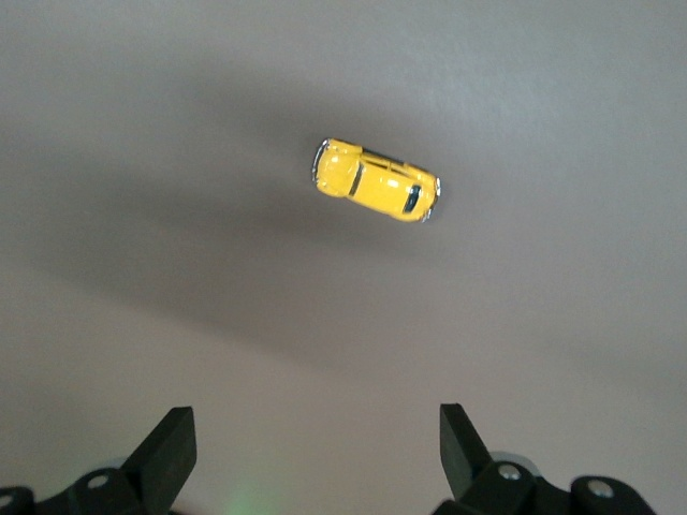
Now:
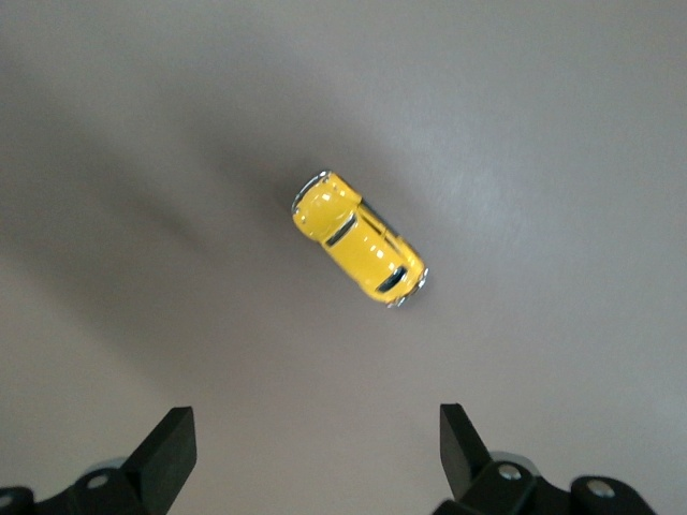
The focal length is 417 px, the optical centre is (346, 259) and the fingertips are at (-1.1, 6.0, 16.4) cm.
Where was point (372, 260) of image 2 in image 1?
[390, 191]
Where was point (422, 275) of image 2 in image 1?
[436, 185]
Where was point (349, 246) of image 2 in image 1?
[367, 189]
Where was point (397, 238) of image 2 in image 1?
[403, 165]
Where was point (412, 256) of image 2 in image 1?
[421, 174]
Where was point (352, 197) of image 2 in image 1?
[354, 150]
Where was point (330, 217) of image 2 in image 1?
[343, 173]
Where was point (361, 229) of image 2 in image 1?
[369, 171]
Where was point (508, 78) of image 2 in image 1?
out of view
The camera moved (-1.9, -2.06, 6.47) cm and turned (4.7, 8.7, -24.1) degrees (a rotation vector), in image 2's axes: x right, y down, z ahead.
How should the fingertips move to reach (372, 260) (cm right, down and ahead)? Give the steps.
Match in image 1: (390, 191)
Lens distortion: small
With the camera's turn undone = (390, 191) rotated by (-4.7, -8.7, 24.1) degrees = (345, 236)
Parallax in x = 345 − 372 = -27 px
Pixels from centre = 345 − 346 = -1 px
Depth = (focal length × move right − pixels from centre × move ahead) / parallax = (417 × (-1.9) − (-1) × 6.47) / (-27) = (-792.3 − (-6.47)) / (-27) = -785.83 / (-27) = 29.1 cm
Right of the camera = (x − centre x) × depth / focal length = (372 − 346) × 29.1 / 417 = 1.8 cm
Down from the camera = (y − centre y) × depth / focal length = (260 − 259) × 29.1 / 417 = 0.1 cm
From the fingertips = (right, down, depth) − fingertips = (1.8, 0.1, 29.1) − (-1.1, 6.0, 16.4) = (2.9, -5.9, 12.7) cm
If I closed now, would that point be between the fingertips? no
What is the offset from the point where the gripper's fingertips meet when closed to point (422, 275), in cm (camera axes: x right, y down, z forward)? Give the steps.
Match in image 1: (436, 185)
Lens distortion: small
With the camera's turn undone = (436, 185) rotated by (-4.7, -8.7, 24.1) degrees = (387, 249)
Parallax in x = 387 − 422 = -35 px
Pixels from centre = 387 − 346 = 41 px
Depth = (focal length × move right − pixels from centre × move ahead) / parallax = (417 × (-1.9) − 41 × 6.47) / (-35) = (-792.3 − 265.27) / (-35) = -1057.57 / (-35) = 30.2 cm
Right of the camera = (x − centre x) × depth / focal length = (422 − 346) × 30.2 / 417 = 5.5 cm
Down from the camera = (y − centre y) × depth / focal length = (275 − 259) × 30.2 / 417 = 1.2 cm
From the fingertips = (right, down, depth) − fingertips = (5.5, 1.2, 30.2) − (-1.1, 6.0, 16.4) = (6.6, -4.8, 13.8) cm
If I closed now, would that point be between the fingertips? no
